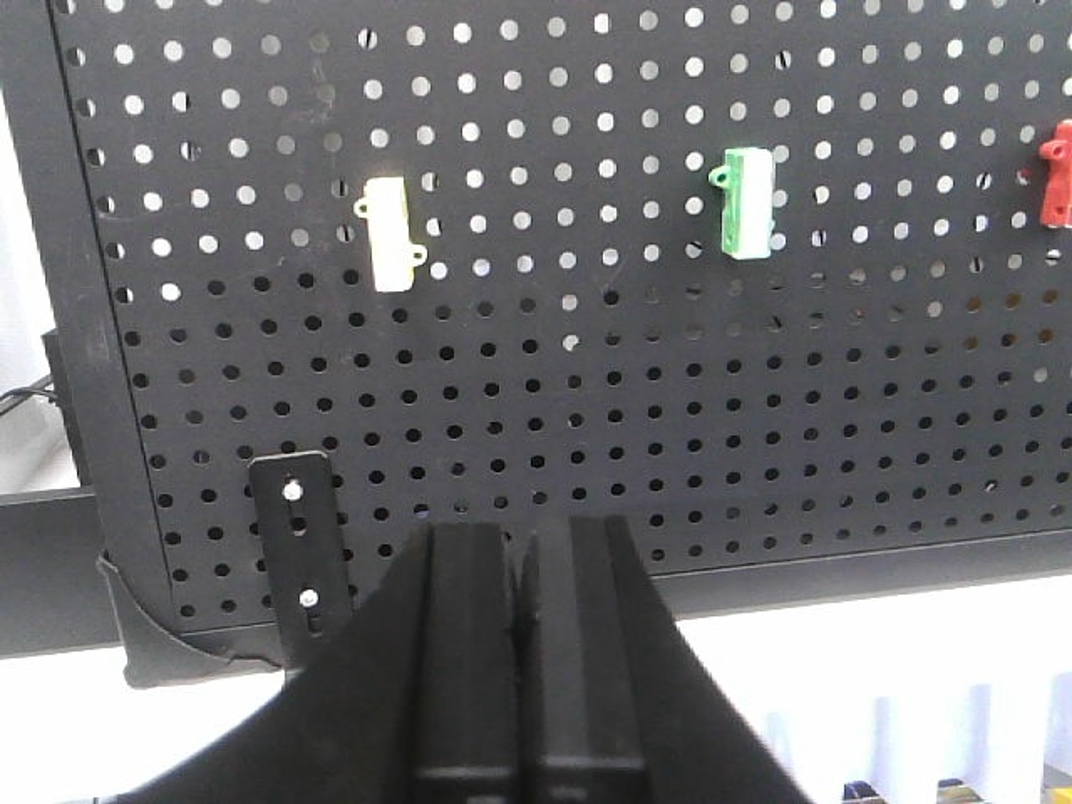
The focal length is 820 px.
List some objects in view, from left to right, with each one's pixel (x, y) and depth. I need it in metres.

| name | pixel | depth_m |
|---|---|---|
| black metal bracket | [297, 511] | 0.317 |
| yellow plastic part | [396, 258] | 0.281 |
| black metal bracket | [443, 687] | 0.078 |
| green plastic part | [746, 176] | 0.284 |
| black perforated metal panel | [754, 282] | 0.312 |
| red plastic part | [1057, 206] | 0.307 |

